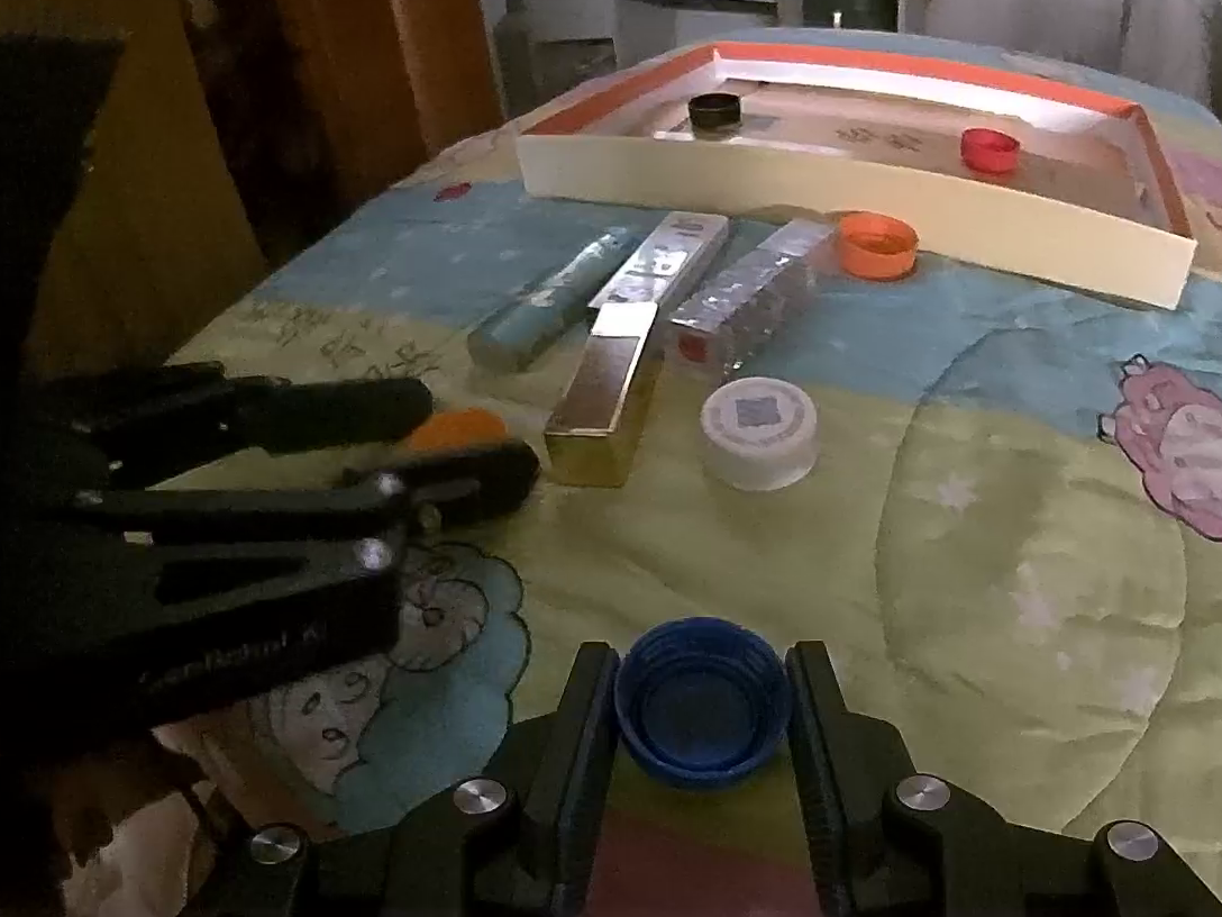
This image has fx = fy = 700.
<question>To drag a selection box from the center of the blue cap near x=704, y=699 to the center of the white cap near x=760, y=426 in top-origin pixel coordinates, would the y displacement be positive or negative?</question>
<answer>Negative.</answer>
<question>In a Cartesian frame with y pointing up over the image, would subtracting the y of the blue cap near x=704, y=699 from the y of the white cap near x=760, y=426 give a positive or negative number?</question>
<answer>Positive.</answer>
